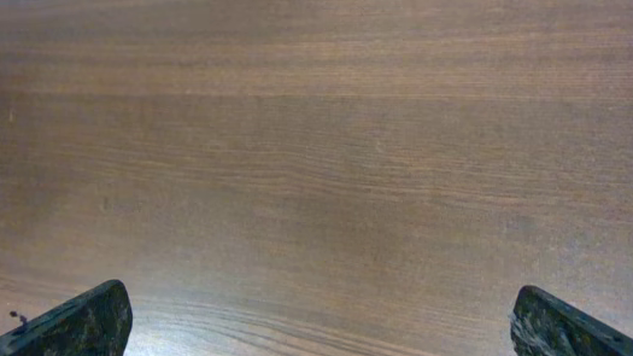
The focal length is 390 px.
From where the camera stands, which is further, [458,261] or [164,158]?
[164,158]

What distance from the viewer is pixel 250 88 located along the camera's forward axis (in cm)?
44.4

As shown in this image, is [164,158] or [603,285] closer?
[603,285]

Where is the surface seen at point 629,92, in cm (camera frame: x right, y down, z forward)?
(27.2, -7.4, 33.0)

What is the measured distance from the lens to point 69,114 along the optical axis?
20.68 inches

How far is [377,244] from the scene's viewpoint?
1.267 feet

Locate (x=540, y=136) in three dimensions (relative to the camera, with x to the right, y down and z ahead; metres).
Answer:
(0.204, -0.037, 0.349)

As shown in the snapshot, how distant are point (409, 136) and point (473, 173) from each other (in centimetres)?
6.9

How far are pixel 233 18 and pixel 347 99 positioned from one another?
0.578ft

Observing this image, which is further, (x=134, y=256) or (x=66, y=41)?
(x=66, y=41)

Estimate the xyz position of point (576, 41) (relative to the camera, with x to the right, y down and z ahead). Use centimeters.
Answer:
(23.7, -12.4, 34.6)

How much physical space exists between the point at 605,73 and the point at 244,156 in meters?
0.358

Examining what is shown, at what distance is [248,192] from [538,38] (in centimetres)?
32.6

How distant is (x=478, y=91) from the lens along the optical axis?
369mm

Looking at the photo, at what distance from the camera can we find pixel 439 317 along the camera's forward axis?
0.364 metres

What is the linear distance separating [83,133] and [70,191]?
0.077 metres

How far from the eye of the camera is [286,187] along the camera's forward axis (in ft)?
1.380

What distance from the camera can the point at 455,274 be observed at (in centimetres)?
36.3

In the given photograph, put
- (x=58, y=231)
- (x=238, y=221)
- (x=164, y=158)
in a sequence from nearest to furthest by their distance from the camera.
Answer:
1. (x=238, y=221)
2. (x=164, y=158)
3. (x=58, y=231)

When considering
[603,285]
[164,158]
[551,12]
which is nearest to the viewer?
[603,285]

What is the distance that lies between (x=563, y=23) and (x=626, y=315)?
0.850 ft

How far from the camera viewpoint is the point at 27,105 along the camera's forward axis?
1.806 feet

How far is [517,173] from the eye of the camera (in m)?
0.353
